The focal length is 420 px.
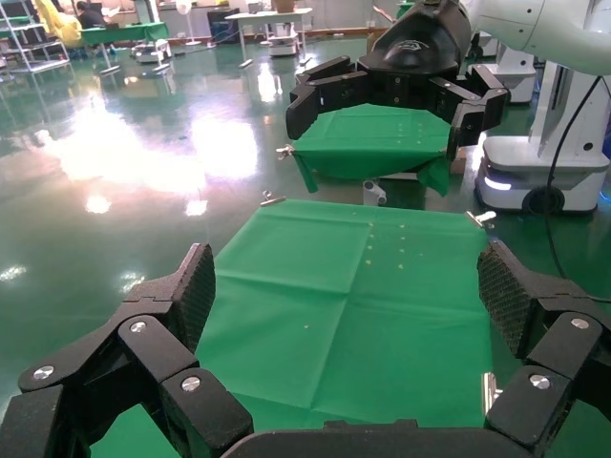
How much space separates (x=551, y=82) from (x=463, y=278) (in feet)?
5.354

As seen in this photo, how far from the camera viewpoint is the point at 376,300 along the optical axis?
811 millimetres

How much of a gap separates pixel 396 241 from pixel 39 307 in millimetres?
1676

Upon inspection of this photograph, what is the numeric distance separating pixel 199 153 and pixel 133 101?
177.6 cm

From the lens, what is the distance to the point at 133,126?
12.613 ft

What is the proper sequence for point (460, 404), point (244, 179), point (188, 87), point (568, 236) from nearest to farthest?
1. point (460, 404)
2. point (568, 236)
3. point (244, 179)
4. point (188, 87)

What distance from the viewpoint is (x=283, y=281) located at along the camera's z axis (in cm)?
86.9

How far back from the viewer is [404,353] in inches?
27.47

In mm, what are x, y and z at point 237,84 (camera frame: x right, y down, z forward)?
(-816, -1739, 5037)

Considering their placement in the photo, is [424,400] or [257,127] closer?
[424,400]

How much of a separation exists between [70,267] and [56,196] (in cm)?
88.1

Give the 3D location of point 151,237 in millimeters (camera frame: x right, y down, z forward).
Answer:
(-842, 45, 2301)

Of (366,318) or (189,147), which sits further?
(189,147)

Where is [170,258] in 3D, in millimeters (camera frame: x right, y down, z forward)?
(-688, 150, 2143)

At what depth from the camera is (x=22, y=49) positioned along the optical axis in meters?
5.829

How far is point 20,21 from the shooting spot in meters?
5.797

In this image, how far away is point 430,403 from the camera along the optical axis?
61.8 cm

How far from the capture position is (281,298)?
0.828 metres

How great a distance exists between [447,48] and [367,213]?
78.0 cm

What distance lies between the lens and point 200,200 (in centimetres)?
262.6

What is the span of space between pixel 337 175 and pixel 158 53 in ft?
18.223

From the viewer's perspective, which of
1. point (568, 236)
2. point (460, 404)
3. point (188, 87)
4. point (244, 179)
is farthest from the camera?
point (188, 87)

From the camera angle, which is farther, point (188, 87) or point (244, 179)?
point (188, 87)
